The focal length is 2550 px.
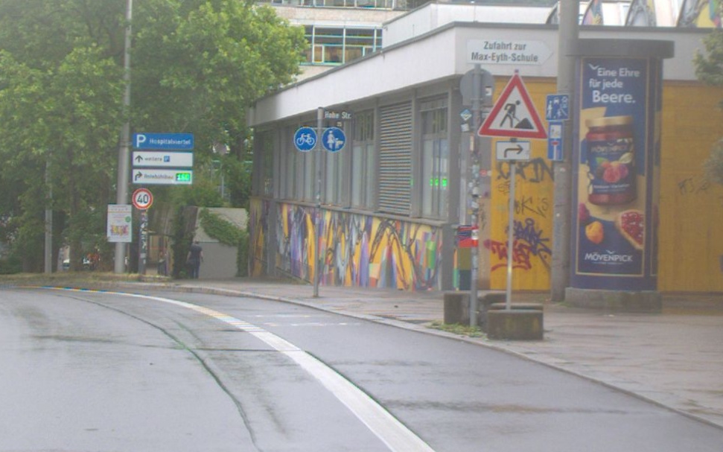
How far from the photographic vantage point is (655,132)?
39.2m

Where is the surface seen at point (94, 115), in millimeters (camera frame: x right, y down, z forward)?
(-8256, -3411, 78831)

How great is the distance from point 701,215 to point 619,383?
23.7 meters

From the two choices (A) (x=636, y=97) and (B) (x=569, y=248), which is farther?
(B) (x=569, y=248)

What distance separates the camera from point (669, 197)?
3933 centimetres

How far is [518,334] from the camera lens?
2730 centimetres

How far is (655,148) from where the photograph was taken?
39206 millimetres

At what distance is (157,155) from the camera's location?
7291 cm

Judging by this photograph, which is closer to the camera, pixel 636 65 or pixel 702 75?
pixel 636 65

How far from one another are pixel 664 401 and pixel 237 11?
6162 centimetres

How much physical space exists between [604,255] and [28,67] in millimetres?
42311

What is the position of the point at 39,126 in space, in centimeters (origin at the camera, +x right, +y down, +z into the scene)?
(-994, -307, 7867)

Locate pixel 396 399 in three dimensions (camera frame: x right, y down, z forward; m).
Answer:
(0.26, 1.29, 19.15)

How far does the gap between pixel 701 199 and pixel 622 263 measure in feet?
16.4

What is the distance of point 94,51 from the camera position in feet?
258

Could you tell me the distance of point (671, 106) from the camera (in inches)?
1546

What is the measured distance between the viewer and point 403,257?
54.9 metres

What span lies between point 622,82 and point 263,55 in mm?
41129

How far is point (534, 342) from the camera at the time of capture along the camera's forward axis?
26.1 m

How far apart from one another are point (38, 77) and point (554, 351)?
182ft
